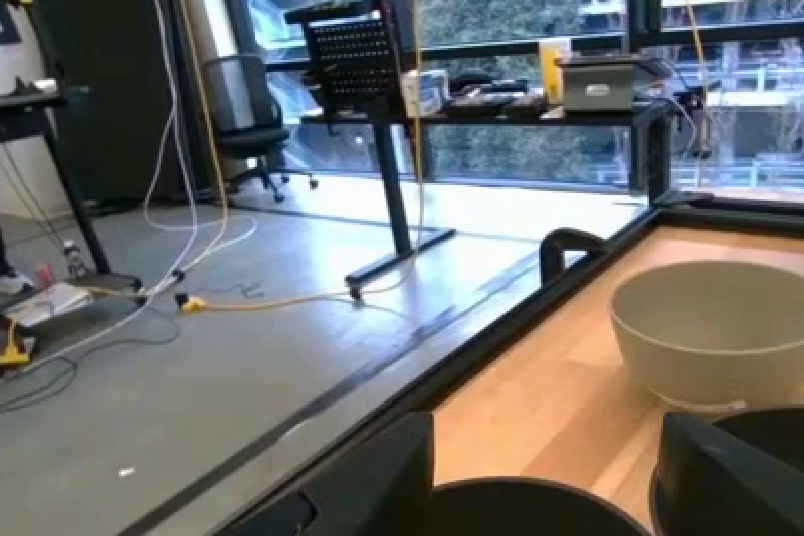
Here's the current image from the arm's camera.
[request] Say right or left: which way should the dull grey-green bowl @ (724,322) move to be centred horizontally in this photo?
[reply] left
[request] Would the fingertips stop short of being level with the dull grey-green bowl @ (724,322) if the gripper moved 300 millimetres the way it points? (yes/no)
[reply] yes
